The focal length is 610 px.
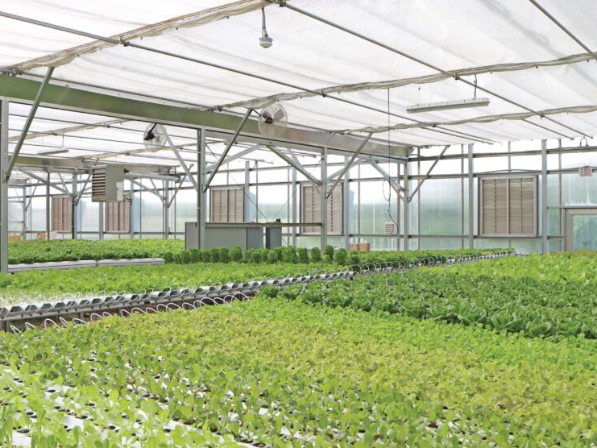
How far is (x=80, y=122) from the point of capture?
11977 mm

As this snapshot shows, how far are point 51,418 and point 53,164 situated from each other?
17349mm

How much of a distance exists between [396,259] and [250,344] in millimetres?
6259

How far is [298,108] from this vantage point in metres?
10.8

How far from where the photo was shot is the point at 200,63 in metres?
7.70

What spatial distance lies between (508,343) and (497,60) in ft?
16.1

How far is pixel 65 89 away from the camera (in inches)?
355

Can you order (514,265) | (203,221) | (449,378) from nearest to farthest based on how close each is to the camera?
1. (449,378)
2. (514,265)
3. (203,221)

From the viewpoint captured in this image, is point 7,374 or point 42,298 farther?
point 42,298

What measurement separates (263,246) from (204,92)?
3340 millimetres

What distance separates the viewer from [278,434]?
7.64 feet

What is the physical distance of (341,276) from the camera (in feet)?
27.0

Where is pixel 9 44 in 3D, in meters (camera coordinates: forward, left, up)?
(6.92, 3.20, 1.99)

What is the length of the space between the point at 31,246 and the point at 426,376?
12406 millimetres

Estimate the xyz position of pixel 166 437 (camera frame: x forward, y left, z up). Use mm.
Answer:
(2215, 467, -759)

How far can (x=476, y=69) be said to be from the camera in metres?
7.96

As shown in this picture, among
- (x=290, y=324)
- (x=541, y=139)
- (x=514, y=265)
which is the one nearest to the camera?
(x=290, y=324)

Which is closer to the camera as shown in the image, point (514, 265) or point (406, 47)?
point (406, 47)

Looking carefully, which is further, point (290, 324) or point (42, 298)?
point (42, 298)

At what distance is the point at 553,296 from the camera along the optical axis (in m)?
5.45

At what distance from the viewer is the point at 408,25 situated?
617 centimetres

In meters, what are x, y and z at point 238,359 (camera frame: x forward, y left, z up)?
(3.25, 0.31, -0.71)

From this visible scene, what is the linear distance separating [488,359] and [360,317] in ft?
4.87
